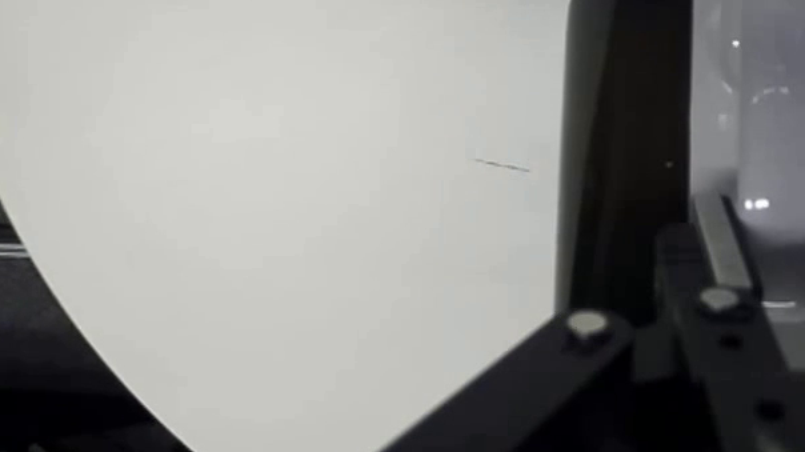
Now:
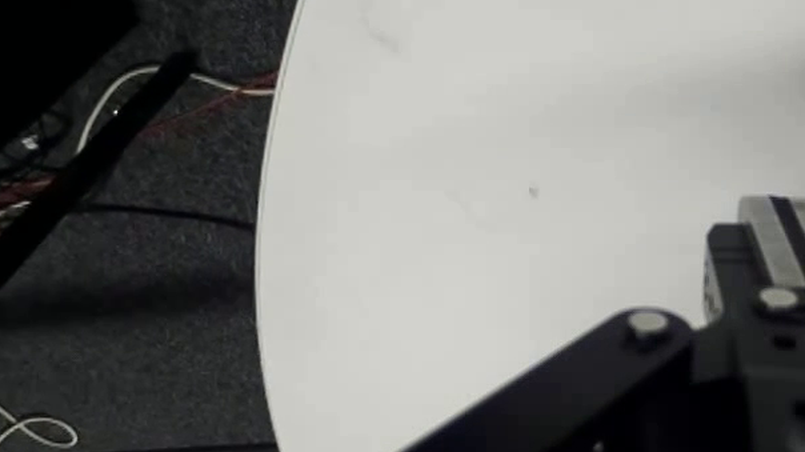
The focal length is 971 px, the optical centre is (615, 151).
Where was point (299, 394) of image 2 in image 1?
[13, 166]
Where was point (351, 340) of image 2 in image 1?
[56, 115]
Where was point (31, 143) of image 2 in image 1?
out of view
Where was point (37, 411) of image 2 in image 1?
out of view
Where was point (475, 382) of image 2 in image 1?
[192, 169]
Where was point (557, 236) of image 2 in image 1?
[251, 22]
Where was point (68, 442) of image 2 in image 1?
out of view
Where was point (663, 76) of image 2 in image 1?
out of view
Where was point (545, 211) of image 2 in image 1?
out of view
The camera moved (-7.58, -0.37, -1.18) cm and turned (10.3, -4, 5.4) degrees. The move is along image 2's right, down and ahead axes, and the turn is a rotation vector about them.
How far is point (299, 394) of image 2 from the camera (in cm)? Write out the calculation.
Same point in image 1: (13, 166)
Lens distortion: small
Without the rotation = (13, 166) rotated by (-10.3, 4, -5.4) degrees = (102, 392)
Parallax in x = 102 - 299 = -197 px
Pixels from centre = 102 - 615 = -513 px
Depth = (focal length · move right - pixels from centre · move ahead) / parallax = (971 · (-7.58) - (-513) · (-1.18)) / (-197) = (-7360.18 - 605.34) / (-197) = -7965.52 / (-197) = 40.4 cm
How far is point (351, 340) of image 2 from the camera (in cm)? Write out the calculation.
Same point in image 1: (56, 115)
Lens distortion: small
Without the rotation = (56, 115) rotated by (-10.3, 4, -5.4) degrees = (143, 337)
Parallax in x = 143 - 351 = -208 px
Pixels from centre = 143 - 615 = -472 px
Depth = (focal length · move right - pixels from centre · move ahead) / parallax = (971 · (-7.58) - (-472) · (-1.18)) / (-208) = (-7360.18 - 556.96) / (-208) = -7917.14 / (-208) = 38.1 cm
